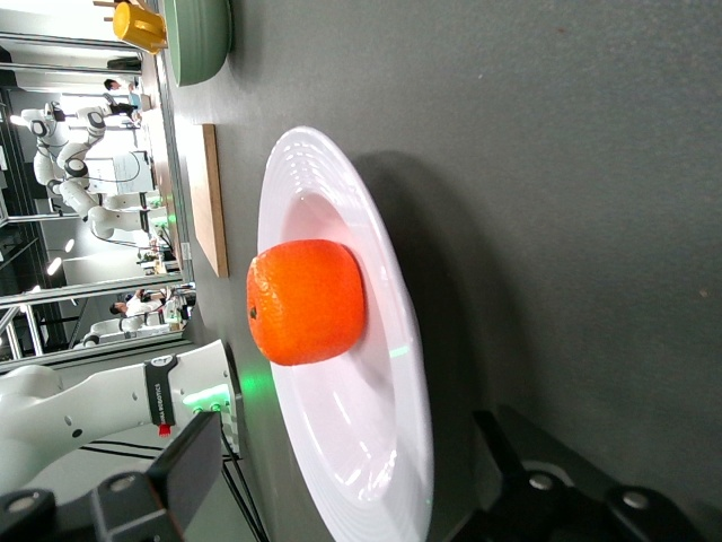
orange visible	yes
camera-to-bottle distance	bottle not visible
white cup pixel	not in frame
